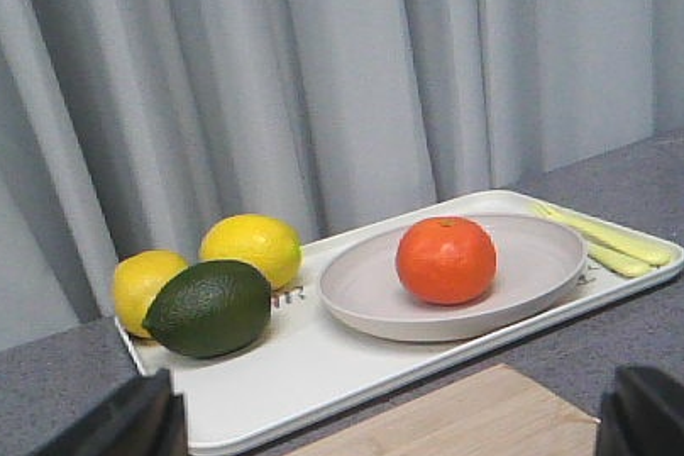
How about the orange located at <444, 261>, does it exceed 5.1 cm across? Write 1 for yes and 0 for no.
1
